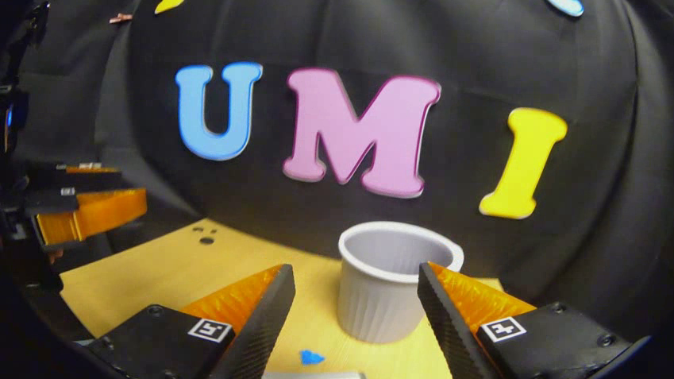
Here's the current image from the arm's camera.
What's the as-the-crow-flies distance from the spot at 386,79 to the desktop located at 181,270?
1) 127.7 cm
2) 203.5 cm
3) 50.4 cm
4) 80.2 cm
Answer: 4
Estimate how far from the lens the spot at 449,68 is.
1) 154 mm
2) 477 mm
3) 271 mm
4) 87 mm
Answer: 2
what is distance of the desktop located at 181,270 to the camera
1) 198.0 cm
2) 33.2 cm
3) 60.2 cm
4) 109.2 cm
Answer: 3
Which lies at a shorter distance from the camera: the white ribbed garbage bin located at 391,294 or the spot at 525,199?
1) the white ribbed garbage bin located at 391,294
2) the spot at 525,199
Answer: 1
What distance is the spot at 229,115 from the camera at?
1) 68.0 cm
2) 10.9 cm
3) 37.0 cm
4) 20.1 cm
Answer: 1
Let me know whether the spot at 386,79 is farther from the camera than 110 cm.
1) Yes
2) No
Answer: 2
